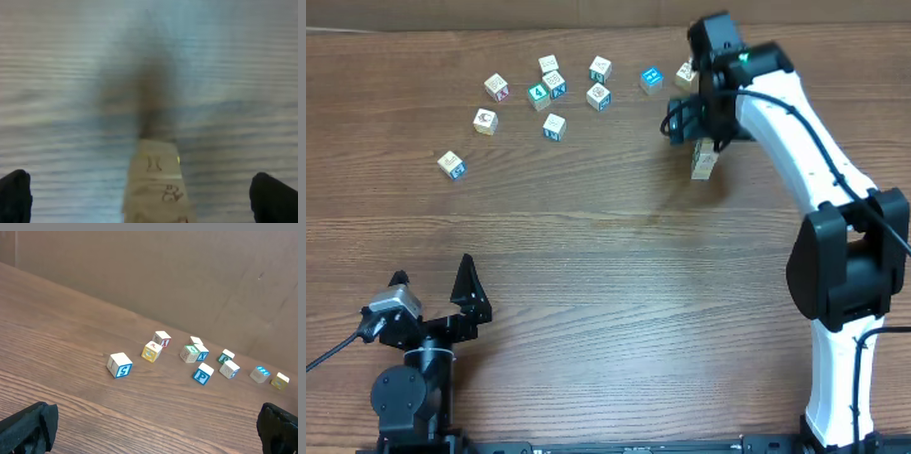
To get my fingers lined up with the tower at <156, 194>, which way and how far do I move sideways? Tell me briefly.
Maybe 0.5cm to the right.
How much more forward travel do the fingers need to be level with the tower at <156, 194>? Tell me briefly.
Something like 1.4cm.
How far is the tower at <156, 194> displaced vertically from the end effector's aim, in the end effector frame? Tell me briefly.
Around 2.0cm down, I think.
